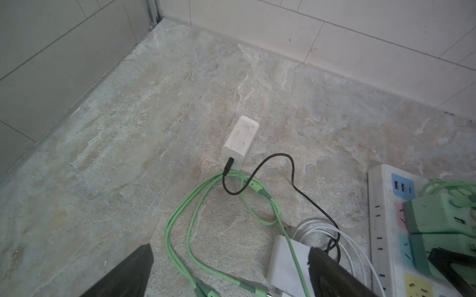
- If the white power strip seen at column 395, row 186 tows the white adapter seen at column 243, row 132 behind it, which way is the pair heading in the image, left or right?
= right
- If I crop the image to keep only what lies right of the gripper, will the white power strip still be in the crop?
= yes
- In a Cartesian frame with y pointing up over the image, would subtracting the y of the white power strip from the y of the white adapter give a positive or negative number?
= positive
